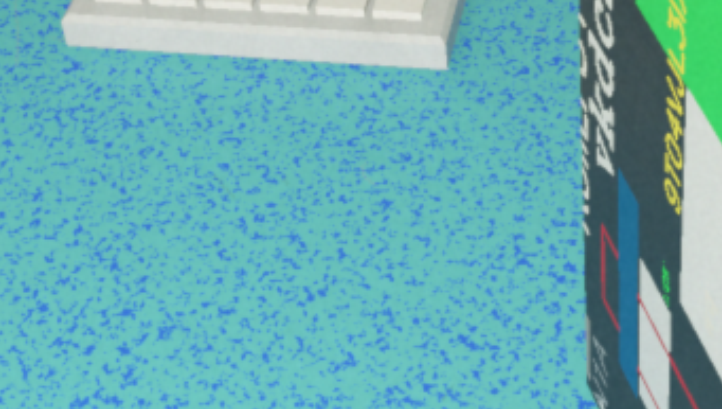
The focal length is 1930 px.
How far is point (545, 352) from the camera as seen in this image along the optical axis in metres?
0.54

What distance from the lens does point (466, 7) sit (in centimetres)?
65.6

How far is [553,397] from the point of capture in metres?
0.53

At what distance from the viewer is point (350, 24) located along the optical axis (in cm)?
63.3

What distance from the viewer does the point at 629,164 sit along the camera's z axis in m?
0.43

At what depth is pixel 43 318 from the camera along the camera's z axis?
0.57m

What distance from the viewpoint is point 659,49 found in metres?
0.39

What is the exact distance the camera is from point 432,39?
0.62 meters
